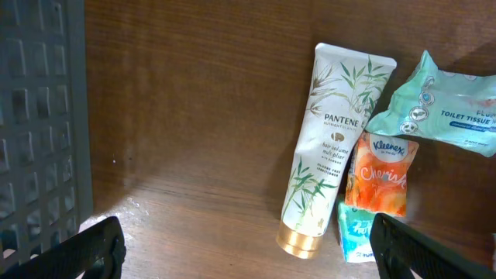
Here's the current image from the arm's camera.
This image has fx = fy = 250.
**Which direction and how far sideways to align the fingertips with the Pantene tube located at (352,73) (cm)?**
Relative to the jaws, the side-to-side position of the Pantene tube located at (352,73) is 9.7 centimetres right.

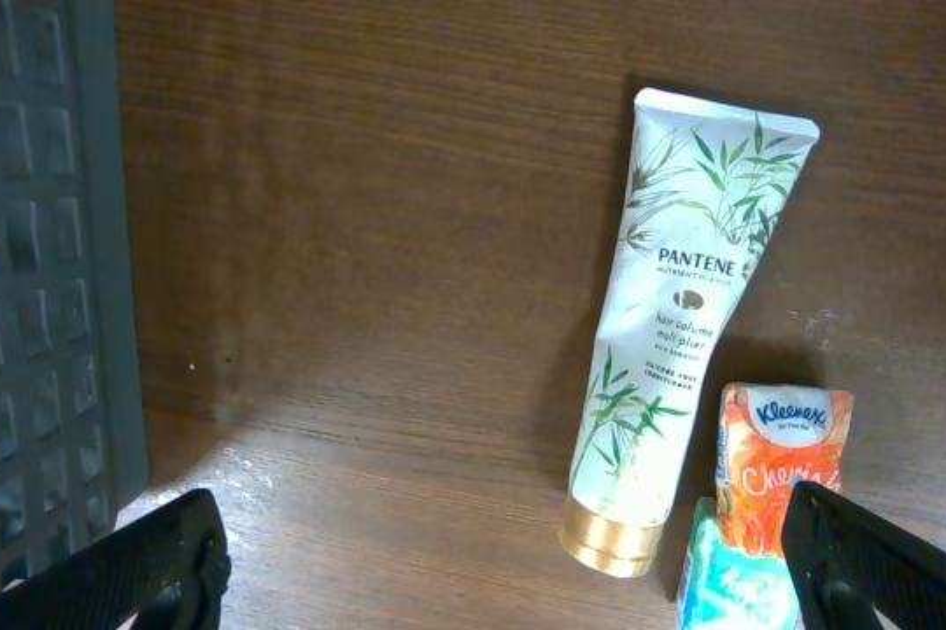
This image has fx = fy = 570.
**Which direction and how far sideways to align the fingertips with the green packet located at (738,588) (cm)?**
Relative to the jaws, the side-to-side position of the green packet located at (738,588) is 11.2 centimetres right.

